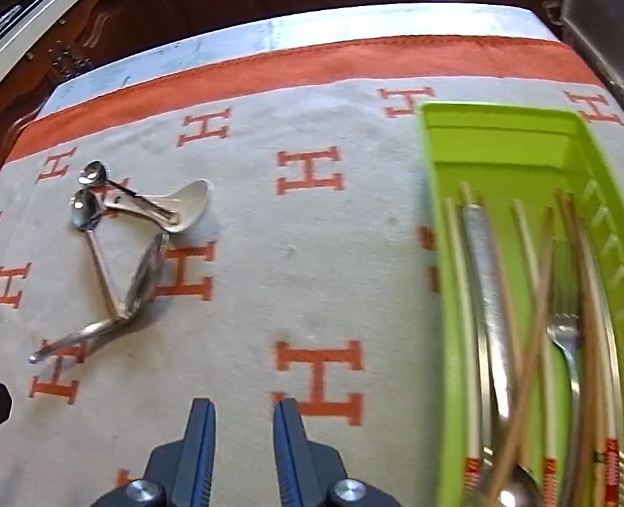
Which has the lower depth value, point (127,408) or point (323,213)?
point (127,408)
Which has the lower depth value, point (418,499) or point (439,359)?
point (418,499)
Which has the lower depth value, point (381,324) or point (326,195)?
point (381,324)
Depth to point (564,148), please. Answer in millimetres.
240 millimetres
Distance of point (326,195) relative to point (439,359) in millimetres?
127 millimetres
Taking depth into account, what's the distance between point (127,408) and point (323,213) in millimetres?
168 millimetres
